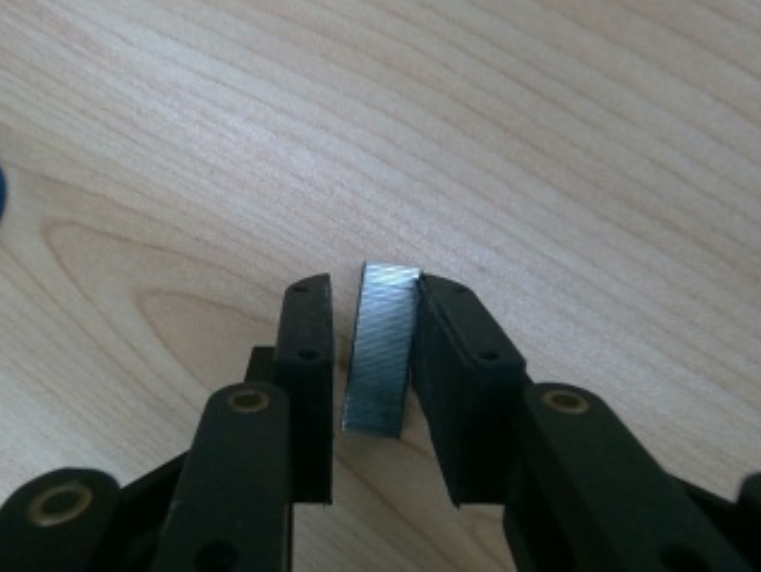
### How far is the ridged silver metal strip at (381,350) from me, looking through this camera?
3.7in

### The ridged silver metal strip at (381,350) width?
0.4in

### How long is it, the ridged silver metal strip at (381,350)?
1.4in

